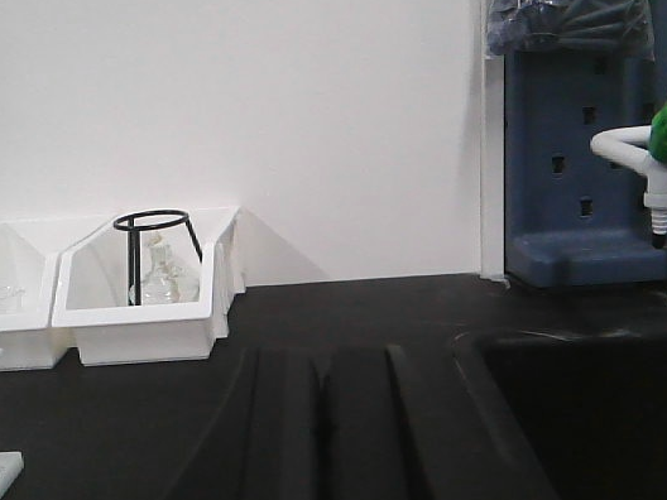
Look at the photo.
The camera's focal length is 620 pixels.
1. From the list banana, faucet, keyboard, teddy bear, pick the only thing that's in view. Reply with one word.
Faucet
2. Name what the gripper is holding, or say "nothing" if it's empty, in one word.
Nothing
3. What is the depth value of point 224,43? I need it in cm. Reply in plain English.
Its depth is about 76.1 cm.
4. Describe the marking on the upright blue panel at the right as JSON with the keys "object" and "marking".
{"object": "blue panel", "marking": "small dark holes"}
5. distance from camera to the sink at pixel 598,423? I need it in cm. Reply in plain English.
I'd say 65.6 cm.
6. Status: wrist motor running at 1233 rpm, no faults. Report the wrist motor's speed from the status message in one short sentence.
The wrist motor is running at 1233 rpm.
